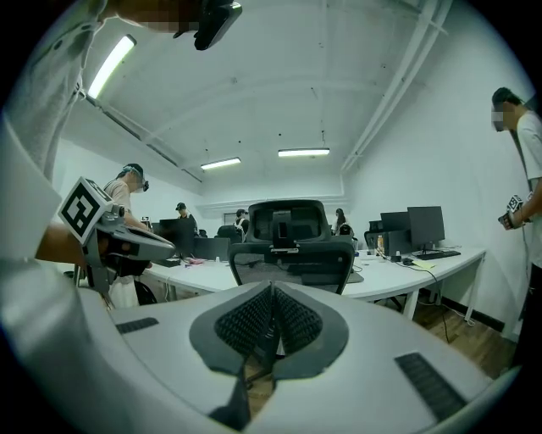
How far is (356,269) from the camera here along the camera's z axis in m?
0.815

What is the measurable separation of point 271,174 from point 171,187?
132.40 inches

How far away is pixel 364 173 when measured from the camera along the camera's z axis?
270.8 cm

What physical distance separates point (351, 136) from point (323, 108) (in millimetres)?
1245

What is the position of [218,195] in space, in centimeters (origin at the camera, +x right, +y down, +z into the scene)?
(-201.2, -81.7, 456.9)

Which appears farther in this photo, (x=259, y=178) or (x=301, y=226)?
(x=259, y=178)

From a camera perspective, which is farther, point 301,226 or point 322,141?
point 322,141

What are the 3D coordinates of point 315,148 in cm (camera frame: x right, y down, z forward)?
(99.4, -157.5, 266.0)

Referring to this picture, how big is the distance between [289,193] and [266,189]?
77.7 cm

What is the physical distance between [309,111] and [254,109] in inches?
45.11

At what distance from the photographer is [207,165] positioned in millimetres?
3137

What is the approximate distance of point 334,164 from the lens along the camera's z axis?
3.778 metres

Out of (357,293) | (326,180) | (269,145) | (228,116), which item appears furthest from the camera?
(326,180)

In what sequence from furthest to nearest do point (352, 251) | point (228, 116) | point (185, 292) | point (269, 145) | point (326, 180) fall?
1. point (326, 180)
2. point (269, 145)
3. point (228, 116)
4. point (185, 292)
5. point (352, 251)

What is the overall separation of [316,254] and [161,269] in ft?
3.882

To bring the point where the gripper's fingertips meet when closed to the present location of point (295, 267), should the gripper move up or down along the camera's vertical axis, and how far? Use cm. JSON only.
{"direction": "down", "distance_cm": 13.7}

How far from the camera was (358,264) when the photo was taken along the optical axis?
0.916m

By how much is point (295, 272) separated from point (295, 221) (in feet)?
0.646

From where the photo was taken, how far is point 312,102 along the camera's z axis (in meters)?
1.934

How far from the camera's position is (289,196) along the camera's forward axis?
4.039 m

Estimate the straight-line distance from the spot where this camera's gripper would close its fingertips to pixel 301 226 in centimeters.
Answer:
37.3

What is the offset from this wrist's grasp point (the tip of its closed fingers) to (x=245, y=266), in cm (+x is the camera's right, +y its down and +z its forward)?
(-10.6, 15.4, 40.1)

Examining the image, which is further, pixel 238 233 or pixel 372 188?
pixel 372 188

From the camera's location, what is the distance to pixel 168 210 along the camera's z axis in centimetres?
335.8

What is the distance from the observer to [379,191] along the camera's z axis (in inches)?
86.36

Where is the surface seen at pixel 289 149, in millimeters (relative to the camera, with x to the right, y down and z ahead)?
(389, -1555, 2730)

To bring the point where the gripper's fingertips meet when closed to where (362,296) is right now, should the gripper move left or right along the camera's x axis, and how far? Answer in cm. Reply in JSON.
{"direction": "right", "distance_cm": 44.4}
